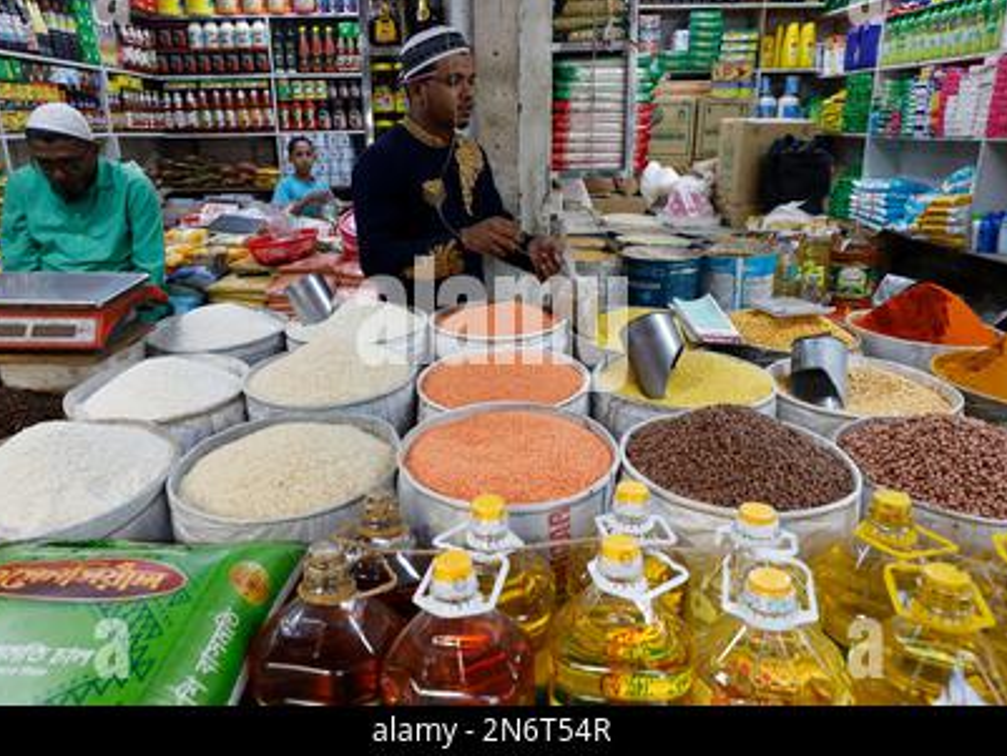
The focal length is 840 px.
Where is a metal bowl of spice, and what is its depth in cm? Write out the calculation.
Pixel: (867, 395)
Opposite edges: (777, 400), (955, 390)
Size in pixels = √((955 - 777)² + (400 - 390)²) = 178 px
True size ≈ 39.8 cm
Depth = focal length × true size / size in pixels = 840 × 39.8 / 178 = 187.8 cm
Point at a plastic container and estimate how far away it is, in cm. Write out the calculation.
Pixel: (792, 521)
Opposite edges: (624, 475), (860, 513)
Size in pixels = √((860 - 624)² + (513 - 475)²) = 239 px
True size ≈ 37.4 cm
Depth = focal length × true size / size in pixels = 840 × 37.4 / 239 = 131.4 cm
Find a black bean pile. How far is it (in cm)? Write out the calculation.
Pixel: (739, 460)
Opposite edges: (631, 443), (852, 478)
Size in pixels = √((852 - 631)² + (478 - 443)²) = 224 px
True size ≈ 38.6 cm
Depth = focal length × true size / size in pixels = 840 × 38.6 / 224 = 144.8 cm
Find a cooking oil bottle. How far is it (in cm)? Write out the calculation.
Pixel: (521, 573)
Opposite edges: (473, 501), (546, 684)
Size in pixels = √((546 - 473)² + (684 - 501)²) = 197 px
True size ≈ 29.0 cm
Depth = focal length × true size / size in pixels = 840 × 29.0 / 197 = 123.7 cm
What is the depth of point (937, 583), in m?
0.982
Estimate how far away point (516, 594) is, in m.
1.223
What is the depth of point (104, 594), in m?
1.156
